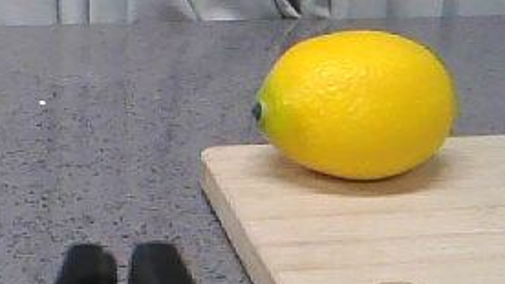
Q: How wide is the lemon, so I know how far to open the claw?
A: 8.3 centimetres.
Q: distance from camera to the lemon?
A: 36.8 centimetres.
